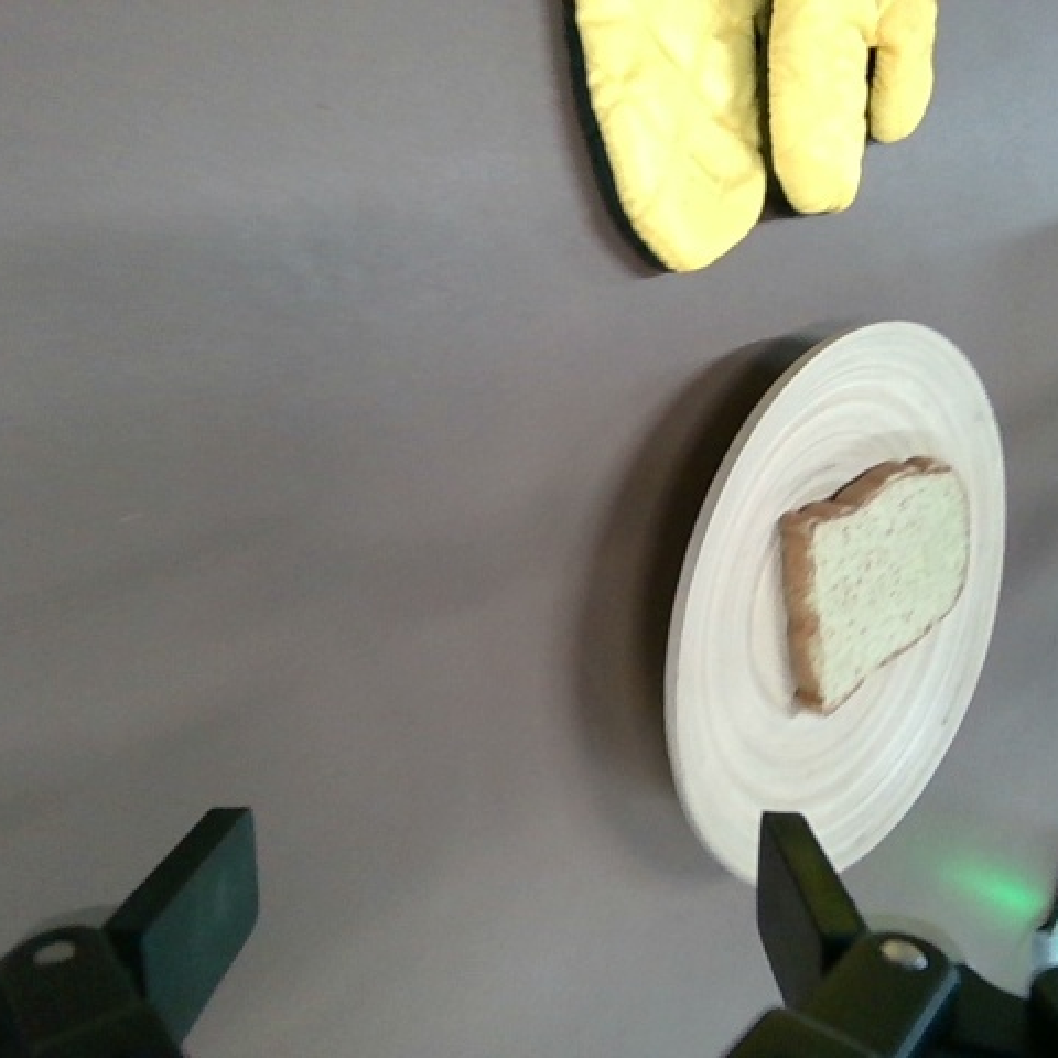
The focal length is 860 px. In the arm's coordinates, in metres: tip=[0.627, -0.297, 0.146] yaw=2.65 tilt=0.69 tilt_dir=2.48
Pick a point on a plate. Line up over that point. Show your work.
Plate: pixel (884, 391)
Where the gripper would land: (238, 667)
Error right in the picture ≈ 0.330 m
Error up in the picture ≈ 0.078 m
Picture right, in the arm's axes = (cos(yaw), sin(yaw)) = (cos(2.65), sin(2.65)) = (-0.882, 0.472)
Picture up, in the arm's axes = (-sin(yaw), cos(yaw)) = (-0.472, -0.882)
Move = error right × picture right + error up × picture up = 0.330 × (-0.882, 0.472) + 0.078 × (-0.472, -0.882) = (-0.328, 0.087) m
New position = tip + move = (0.627, -0.297) + (-0.328, 0.087) = (0.299, -0.210) m
Length of the move = √((-0.328)² + 0.087²) = 0.339 m
Lined up to begin with (within 0.02 m)? 0.339 ≥ 0.02, so no
